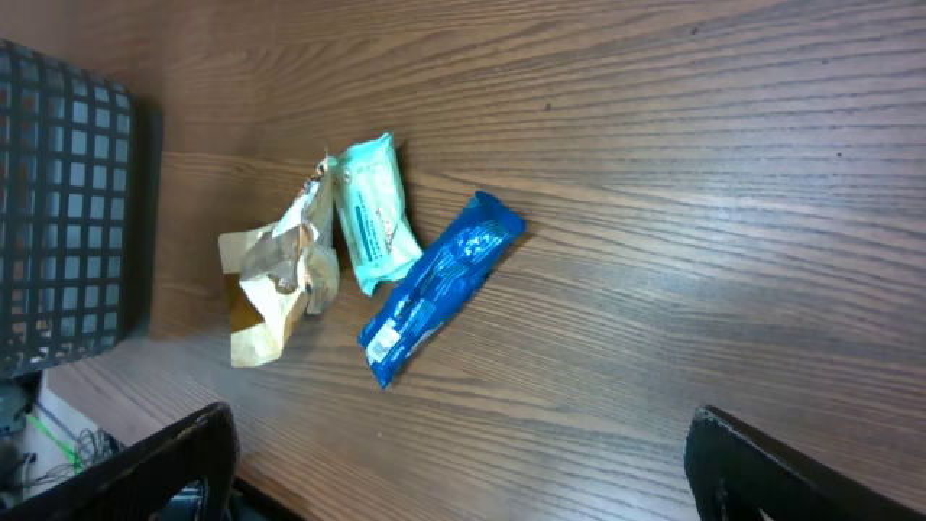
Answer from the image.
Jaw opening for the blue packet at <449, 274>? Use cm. My estimate is 4.7 cm.
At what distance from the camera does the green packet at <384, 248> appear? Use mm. That's 402 mm.
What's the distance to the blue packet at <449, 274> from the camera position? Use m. Depth: 0.352 m.
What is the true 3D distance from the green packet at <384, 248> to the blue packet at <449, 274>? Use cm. That's roughly 7.8 cm.
